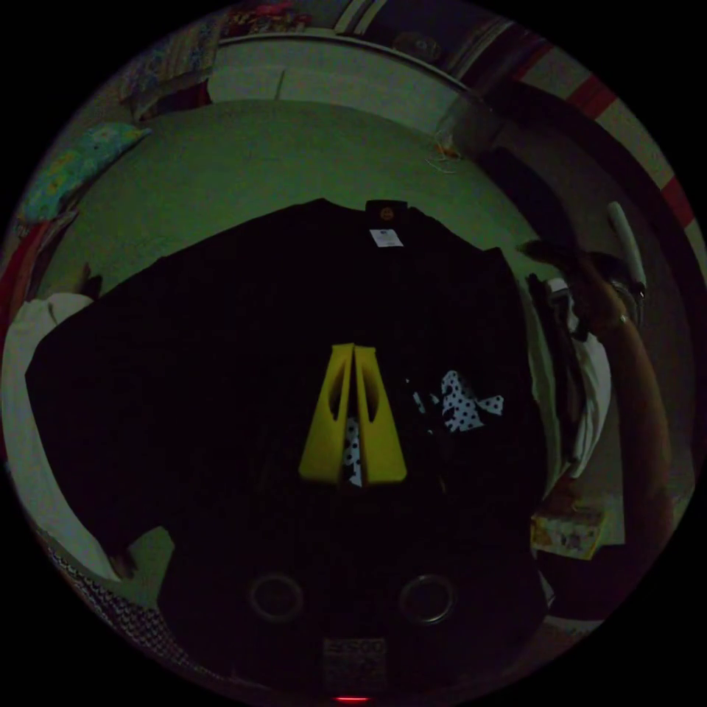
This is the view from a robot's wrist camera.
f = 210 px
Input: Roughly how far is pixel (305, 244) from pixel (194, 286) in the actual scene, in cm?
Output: Around 11.8 centimeters.
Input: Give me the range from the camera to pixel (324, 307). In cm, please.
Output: Estimated at 18.1 centimeters.
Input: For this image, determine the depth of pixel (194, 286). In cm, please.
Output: That's 14.6 centimeters.
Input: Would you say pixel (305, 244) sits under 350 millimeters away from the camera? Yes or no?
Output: yes
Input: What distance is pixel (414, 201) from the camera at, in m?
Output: Approximately 0.302 meters.
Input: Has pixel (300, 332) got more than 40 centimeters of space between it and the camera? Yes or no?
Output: no
